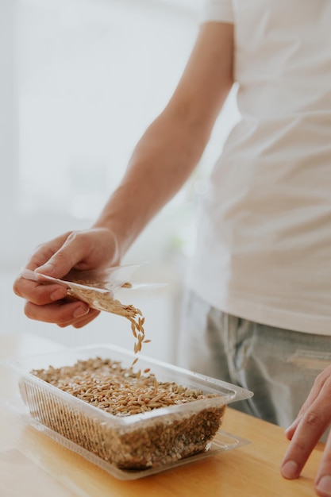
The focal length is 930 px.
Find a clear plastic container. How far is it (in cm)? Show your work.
Pixel: (134, 430)
Endpoints: (22, 397), (241, 442)
Span in pixels = √((241 − 22)² + (442 − 397)²) = 224 px
Physical span ≈ 18.0 cm
Depth = focal length × physical span / span in pixels = 930 × 18.0 / 224 = 74.7 cm
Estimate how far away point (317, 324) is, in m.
0.886
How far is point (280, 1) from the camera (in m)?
0.963
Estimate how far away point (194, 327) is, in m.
1.026
